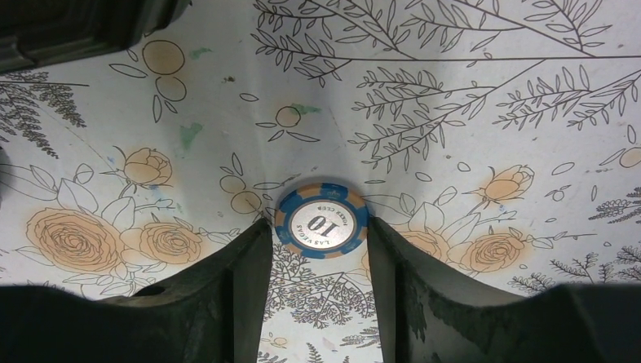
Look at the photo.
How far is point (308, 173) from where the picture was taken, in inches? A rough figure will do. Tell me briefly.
Estimated at 5in.

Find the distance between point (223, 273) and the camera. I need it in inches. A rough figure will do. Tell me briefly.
About 3in from the camera.

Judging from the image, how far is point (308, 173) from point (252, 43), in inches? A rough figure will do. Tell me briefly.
Just about 2in.

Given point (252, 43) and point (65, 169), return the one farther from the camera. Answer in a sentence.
That would be point (65, 169).

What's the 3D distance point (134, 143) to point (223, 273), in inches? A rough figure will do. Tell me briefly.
Around 3in.

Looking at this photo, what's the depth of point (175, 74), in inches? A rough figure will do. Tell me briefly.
Close to 4in.

